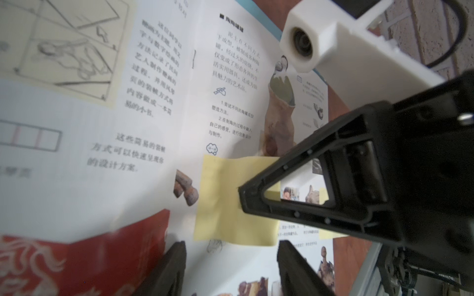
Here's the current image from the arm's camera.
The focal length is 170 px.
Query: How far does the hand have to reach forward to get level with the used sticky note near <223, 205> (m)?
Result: 0.02 m from the fingertips.
